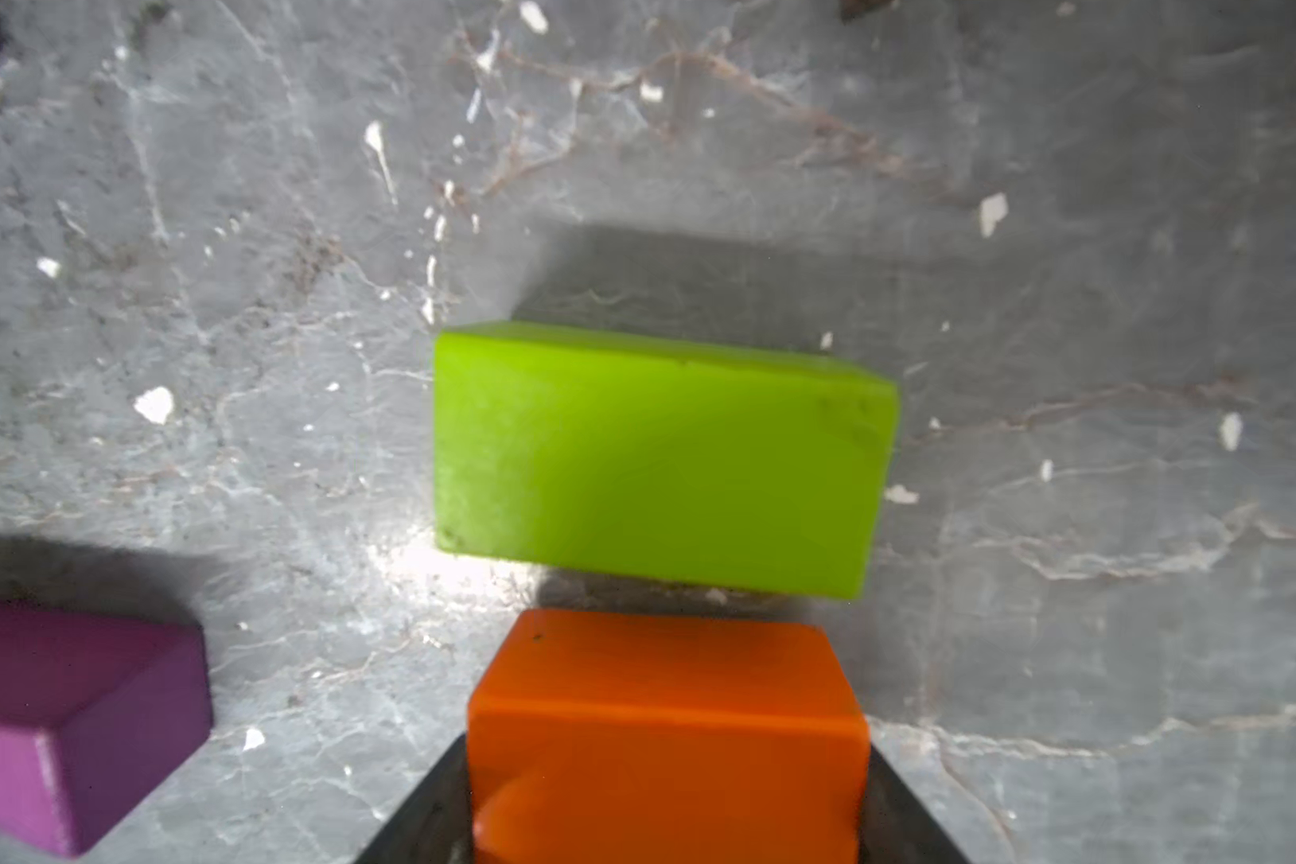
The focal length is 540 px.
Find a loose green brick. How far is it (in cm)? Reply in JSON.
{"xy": [663, 463], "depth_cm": 7.0}
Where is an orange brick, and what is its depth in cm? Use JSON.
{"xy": [667, 753], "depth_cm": 8.1}
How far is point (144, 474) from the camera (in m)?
0.10
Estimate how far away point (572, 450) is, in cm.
7.0
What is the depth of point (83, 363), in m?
0.10
